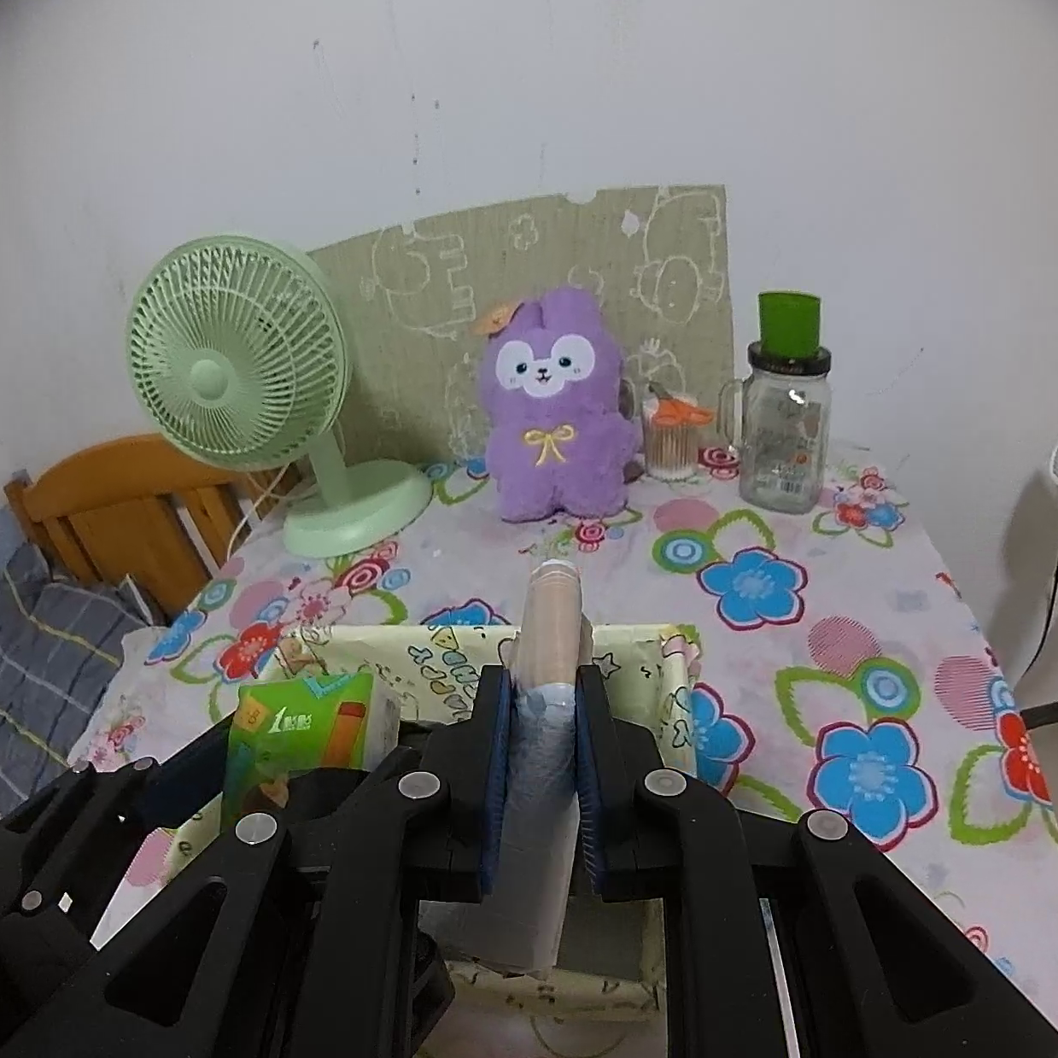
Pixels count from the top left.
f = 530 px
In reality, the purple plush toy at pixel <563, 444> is 0.12 meters wide.
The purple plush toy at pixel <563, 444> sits 0.44 meters from the camera.
